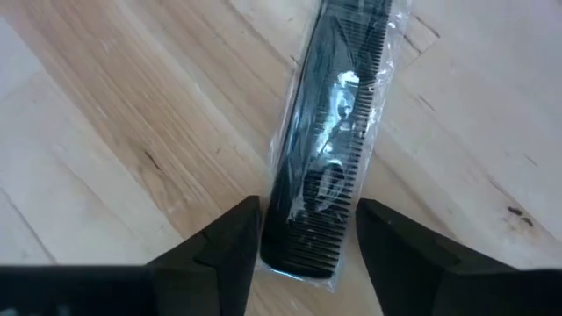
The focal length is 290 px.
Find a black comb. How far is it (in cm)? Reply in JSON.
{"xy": [309, 211], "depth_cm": 8.2}
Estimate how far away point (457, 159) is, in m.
0.088
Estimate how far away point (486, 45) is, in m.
0.089
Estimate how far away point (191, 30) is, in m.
0.091
